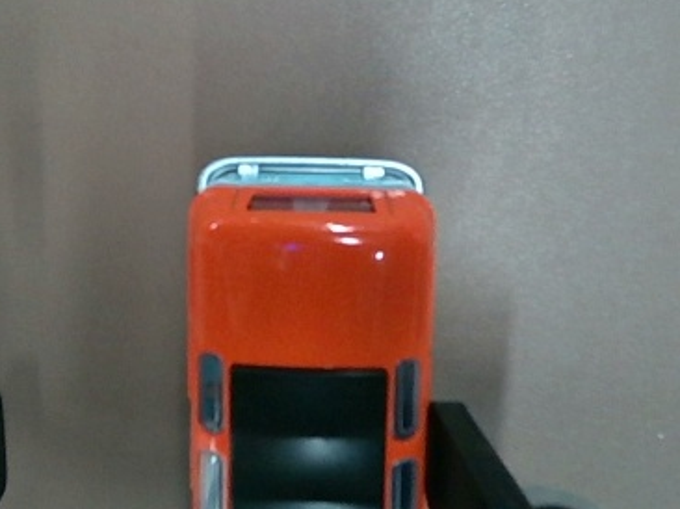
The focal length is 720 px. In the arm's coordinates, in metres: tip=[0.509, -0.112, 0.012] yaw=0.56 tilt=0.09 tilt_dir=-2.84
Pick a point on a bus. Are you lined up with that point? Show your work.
Bus: pixel (307, 396)
Going straight down, the gripper lands at: (223, 416)
Offset right in the picture ≈ 0.021 m
Offset up in the picture ≈ 0.018 m
Picture right, in the arm's axes = (cos(yaw), sin(yaw)) = (cos(0.56), sin(0.56)) = (0.847, 0.531)
Picture up, in the arm's axes = (-sin(yaw), cos(yaw)) = (-0.531, 0.847)
Move = offset right × picture right + offset up × picture up = 0.021 × (0.847, 0.531) + 0.018 × (-0.531, 0.847) = (0.008, 0.026) m
New position = tip + move = (0.509, -0.112) + (0.008, 0.026) = (0.517, -0.086) m
Distance to move = √(0.008² + 0.026²) = 0.027 m
Lined up (within 0.02 m)? 0.027 ≥ 0.02, so no
